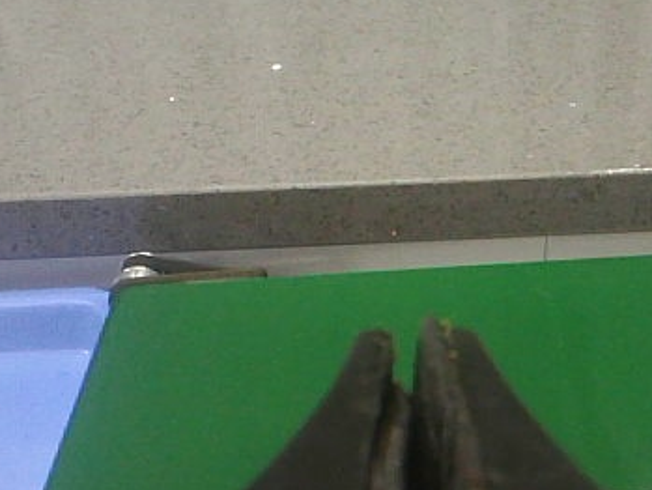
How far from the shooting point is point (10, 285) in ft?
1.808

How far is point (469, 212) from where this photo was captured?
504mm

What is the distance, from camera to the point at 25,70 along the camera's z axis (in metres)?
0.650

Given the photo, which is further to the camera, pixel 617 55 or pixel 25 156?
pixel 617 55

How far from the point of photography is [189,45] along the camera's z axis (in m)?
0.668

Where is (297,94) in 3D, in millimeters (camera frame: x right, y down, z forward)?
(-18, -97, 591)

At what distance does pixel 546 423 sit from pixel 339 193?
0.588 feet

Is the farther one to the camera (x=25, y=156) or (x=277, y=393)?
(x=25, y=156)

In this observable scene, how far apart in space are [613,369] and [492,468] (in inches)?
13.35

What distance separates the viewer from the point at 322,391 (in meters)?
0.410

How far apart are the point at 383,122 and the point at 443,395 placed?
18.09 inches

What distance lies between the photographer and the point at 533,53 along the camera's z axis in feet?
2.021

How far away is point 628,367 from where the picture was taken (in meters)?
0.401

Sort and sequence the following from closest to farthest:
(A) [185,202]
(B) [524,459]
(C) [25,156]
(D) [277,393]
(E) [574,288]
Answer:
(B) [524,459] → (D) [277,393] → (E) [574,288] → (A) [185,202] → (C) [25,156]

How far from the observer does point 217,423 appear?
15.83 inches

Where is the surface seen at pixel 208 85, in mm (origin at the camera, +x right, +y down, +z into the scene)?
(-77, -106, 611)

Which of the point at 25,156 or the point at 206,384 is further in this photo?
the point at 25,156

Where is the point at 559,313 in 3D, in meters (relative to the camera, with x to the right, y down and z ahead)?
(0.112, 0.033, 0.433)

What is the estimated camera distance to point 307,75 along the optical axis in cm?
61.4

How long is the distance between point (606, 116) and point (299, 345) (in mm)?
240

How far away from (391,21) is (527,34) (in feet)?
0.342

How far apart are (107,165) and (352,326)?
0.603 ft

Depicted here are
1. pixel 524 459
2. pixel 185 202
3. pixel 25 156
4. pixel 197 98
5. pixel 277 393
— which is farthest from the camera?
pixel 197 98
